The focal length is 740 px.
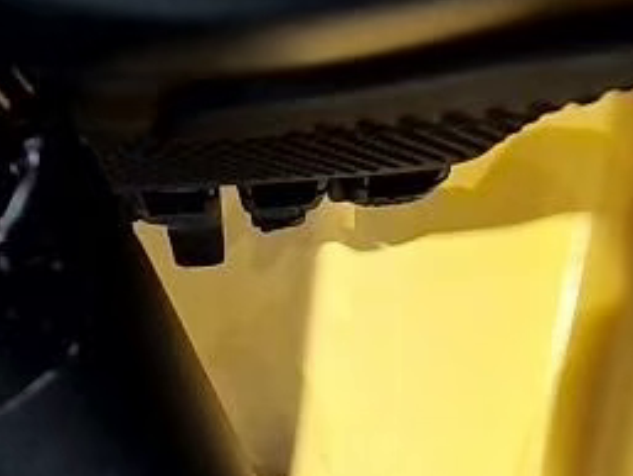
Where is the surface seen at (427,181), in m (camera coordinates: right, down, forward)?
(0.016, -0.008, 0.119)

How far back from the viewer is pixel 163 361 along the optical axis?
0.188 feet

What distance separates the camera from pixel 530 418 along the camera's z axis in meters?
0.15

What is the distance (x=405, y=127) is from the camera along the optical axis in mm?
75

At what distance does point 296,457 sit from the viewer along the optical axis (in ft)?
0.72

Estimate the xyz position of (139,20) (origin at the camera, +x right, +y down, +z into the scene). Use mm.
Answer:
(-11, -13, 48)

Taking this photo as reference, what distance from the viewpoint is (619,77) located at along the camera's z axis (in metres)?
0.07

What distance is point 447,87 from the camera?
6.6 centimetres

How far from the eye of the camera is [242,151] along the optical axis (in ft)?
0.25

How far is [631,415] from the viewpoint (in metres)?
0.14

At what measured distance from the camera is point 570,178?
5.81 inches

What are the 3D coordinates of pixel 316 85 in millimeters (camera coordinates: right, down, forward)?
(0, -12, 62)

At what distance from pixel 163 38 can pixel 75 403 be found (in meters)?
0.03
